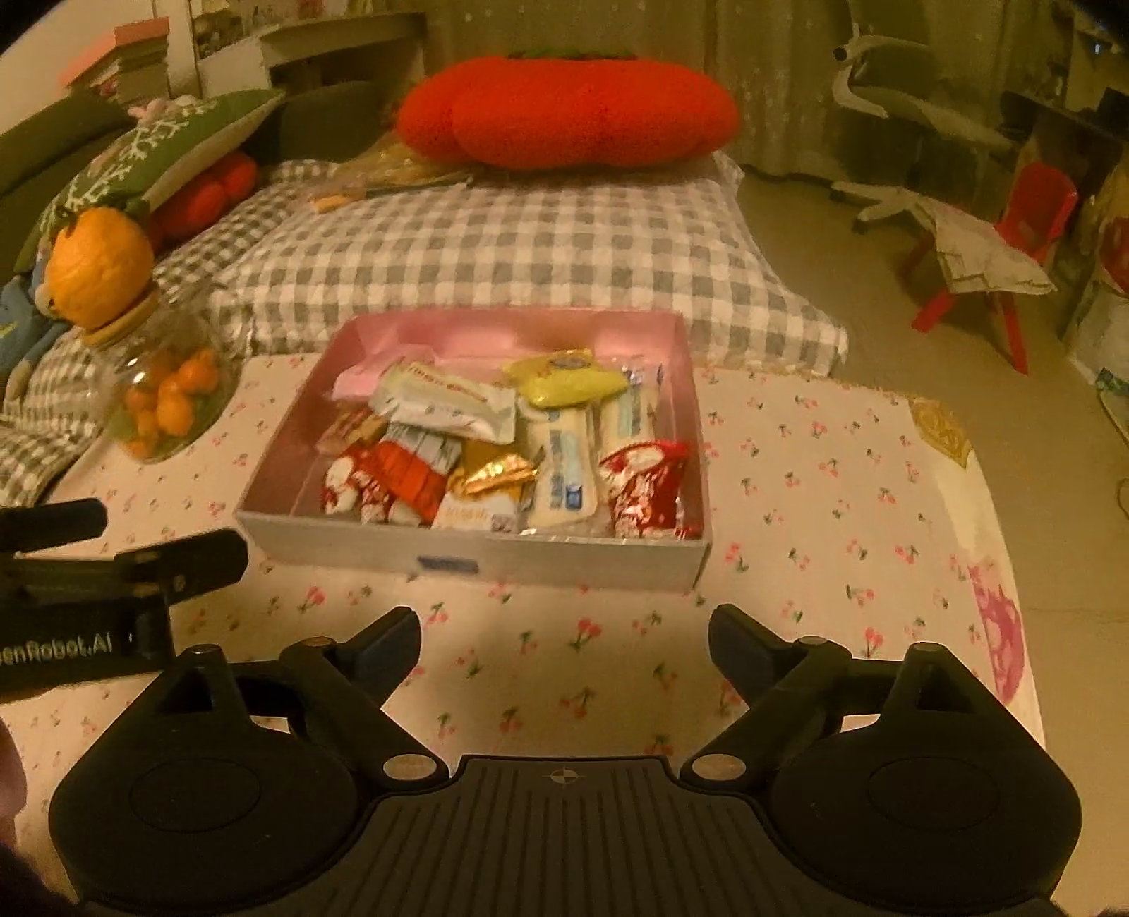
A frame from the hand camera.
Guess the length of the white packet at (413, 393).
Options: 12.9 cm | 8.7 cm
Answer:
8.7 cm
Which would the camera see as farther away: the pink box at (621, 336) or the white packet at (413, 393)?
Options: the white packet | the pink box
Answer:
the pink box
